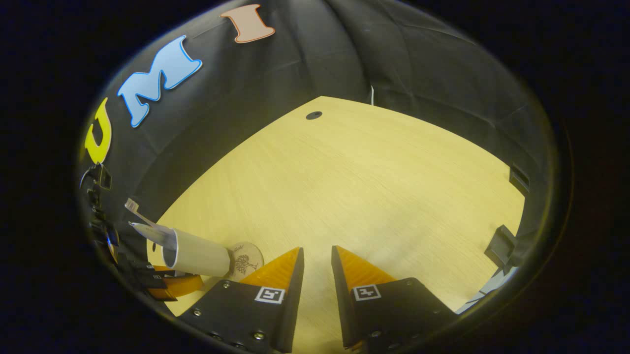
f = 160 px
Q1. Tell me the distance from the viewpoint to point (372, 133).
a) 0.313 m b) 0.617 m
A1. a

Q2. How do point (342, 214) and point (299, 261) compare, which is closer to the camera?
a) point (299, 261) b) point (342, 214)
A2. a

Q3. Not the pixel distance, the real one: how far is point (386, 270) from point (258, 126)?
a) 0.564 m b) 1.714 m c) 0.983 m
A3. a

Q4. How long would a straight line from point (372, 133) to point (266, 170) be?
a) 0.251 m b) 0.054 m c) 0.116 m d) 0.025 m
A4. a

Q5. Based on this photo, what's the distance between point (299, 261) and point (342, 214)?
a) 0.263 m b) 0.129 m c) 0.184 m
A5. b

